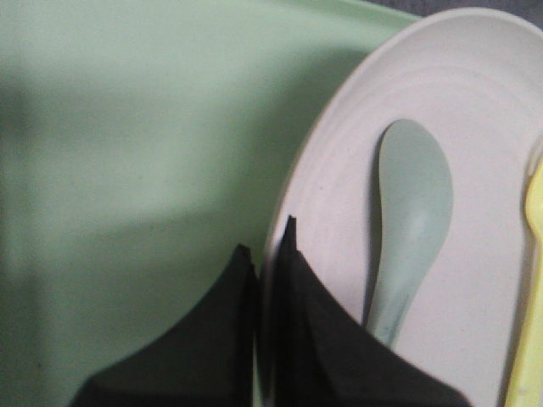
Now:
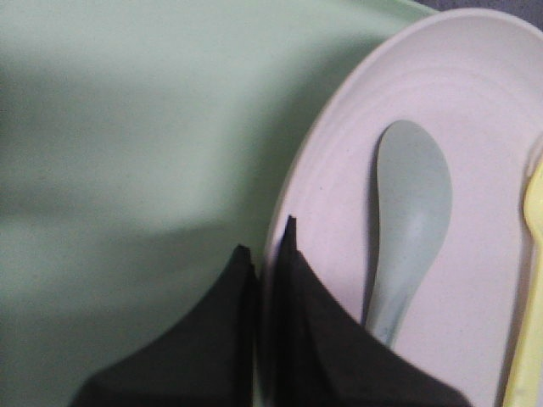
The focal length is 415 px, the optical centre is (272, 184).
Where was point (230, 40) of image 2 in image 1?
[223, 65]
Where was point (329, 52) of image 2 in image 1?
[311, 67]
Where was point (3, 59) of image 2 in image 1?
[41, 97]
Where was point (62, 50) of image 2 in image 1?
[87, 86]
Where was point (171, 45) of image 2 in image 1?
[175, 73]
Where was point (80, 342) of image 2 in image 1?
[115, 321]
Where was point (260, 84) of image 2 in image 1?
[251, 100]
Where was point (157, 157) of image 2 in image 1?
[168, 168]
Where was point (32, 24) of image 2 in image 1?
[62, 66]
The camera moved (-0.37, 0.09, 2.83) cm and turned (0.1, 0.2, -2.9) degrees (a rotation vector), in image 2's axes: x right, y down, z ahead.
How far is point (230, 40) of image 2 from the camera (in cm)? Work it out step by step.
In image 1: (223, 65)
Lens distortion: small
Without the rotation = (223, 65) rotated by (-0.1, -0.2, 2.9) degrees = (228, 63)
Parallax in y = 63 - 40 = 23 px
Pixels from centre = 63 - 184 = -121 px
Depth = (focal length * move down - pixels from centre * move ahead) / parallax = (415 * 0.09 - (-121) * 2.83) / 23 = (37.35 - (-342.43)) / 23 = 379.78 / 23 = 16.5 cm
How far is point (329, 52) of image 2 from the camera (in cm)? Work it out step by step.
In image 1: (311, 67)
Lens distortion: small
Without the rotation = (311, 67) rotated by (-0.1, -0.2, 2.9) degrees = (315, 70)
Parallax in y = 70 - 52 = 18 px
Pixels from centre = 70 - 184 = -114 px
Depth = (focal length * move down - pixels from centre * move ahead) / parallax = (415 * 0.09 - (-114) * 2.83) / 18 = (37.35 - (-322.62)) / 18 = 359.97 / 18 = 20.0 cm
